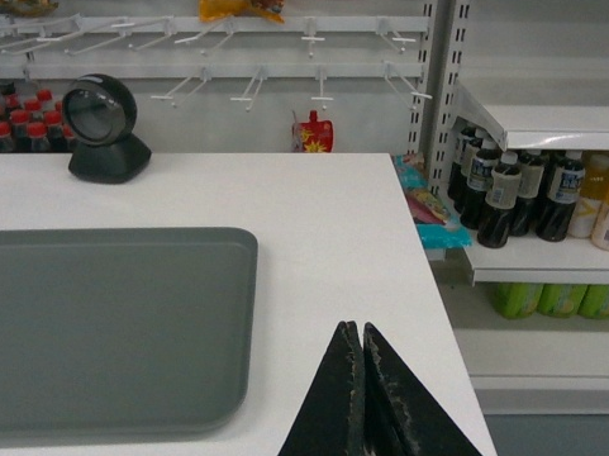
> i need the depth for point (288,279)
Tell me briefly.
The distance from the camera to point (288,279) is 505 mm.
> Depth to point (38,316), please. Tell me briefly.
The range from the camera to point (38,316) is 453 mm.
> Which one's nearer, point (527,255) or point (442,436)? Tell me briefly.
Of point (527,255) and point (442,436), the camera is closer to point (442,436).
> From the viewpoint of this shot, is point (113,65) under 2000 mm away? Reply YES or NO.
YES.
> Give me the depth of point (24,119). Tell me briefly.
Point (24,119) is at a depth of 962 mm.
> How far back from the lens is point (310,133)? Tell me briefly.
The estimated depth of point (310,133) from the camera is 1154 mm.
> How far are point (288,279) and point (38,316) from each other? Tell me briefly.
The estimated distance from point (38,316) to point (288,279) is 231 mm.
